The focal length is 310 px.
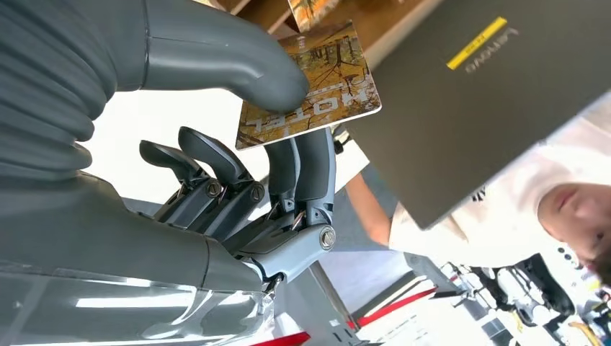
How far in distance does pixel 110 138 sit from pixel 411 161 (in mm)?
339

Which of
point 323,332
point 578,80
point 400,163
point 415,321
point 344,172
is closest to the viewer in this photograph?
point 578,80

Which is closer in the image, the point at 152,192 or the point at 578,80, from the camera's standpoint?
the point at 578,80

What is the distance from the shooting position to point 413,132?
1.190ft

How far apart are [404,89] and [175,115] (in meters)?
0.289

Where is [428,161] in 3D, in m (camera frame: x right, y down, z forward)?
(0.133, -0.017, 0.333)

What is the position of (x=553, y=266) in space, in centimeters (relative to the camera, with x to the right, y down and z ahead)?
(129.1, 46.3, 159.1)

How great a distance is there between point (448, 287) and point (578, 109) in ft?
10.672

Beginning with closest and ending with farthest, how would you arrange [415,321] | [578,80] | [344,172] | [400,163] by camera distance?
[578,80] → [400,163] → [344,172] → [415,321]

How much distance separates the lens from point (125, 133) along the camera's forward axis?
0.352m

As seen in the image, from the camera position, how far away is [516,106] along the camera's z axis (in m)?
0.294

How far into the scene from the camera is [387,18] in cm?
23.9

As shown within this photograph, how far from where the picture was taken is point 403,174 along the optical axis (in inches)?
13.68

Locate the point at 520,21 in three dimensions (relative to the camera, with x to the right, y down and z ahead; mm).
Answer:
(232, -167, 329)

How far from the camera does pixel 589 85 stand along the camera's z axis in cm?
26.0

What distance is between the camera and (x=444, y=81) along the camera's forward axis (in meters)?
0.363

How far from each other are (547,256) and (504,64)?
69.42 inches

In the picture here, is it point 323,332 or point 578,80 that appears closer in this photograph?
point 578,80

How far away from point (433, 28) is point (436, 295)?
3.132m

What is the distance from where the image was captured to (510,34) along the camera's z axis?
1.085ft

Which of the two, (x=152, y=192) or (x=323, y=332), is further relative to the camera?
(x=323, y=332)

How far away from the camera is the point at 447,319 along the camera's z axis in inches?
222.80

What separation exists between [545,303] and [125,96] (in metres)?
2.084
